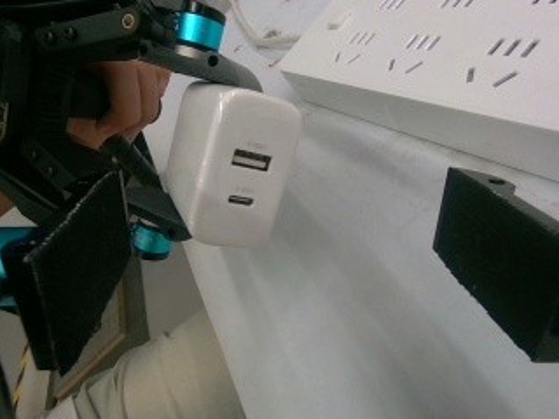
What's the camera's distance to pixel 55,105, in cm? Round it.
About 16 cm.

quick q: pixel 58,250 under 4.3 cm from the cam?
no

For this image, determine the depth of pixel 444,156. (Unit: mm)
Maybe 174 mm.

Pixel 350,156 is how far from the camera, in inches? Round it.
8 in, roughly.

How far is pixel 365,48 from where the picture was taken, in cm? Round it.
About 20 cm.

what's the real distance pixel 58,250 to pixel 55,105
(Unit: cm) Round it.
About 12 cm apart.

